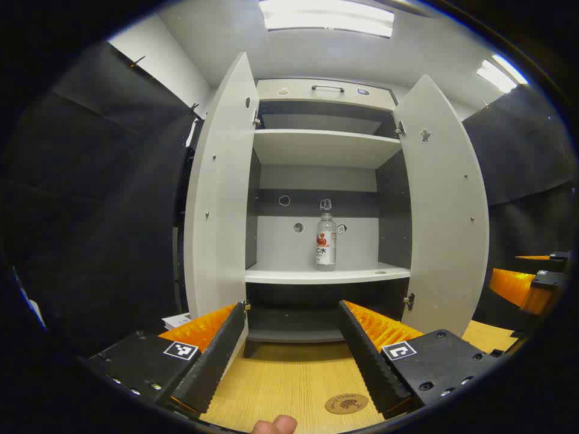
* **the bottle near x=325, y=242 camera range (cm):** 55
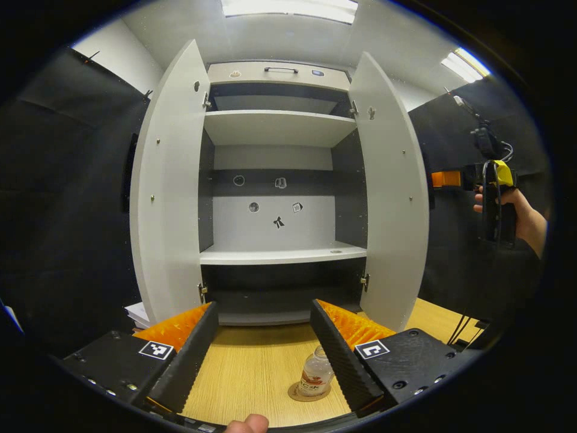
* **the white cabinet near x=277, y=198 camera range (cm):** 73
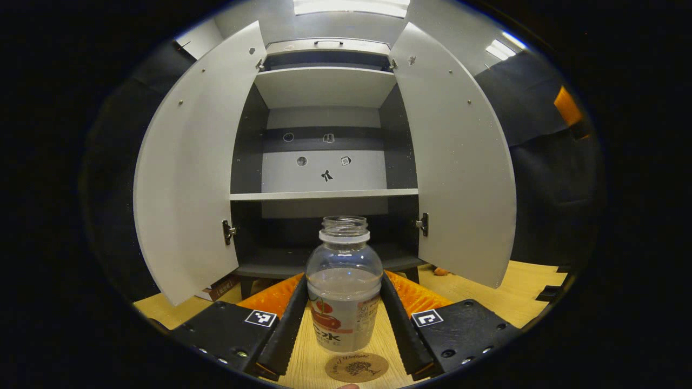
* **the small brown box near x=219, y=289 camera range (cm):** 33
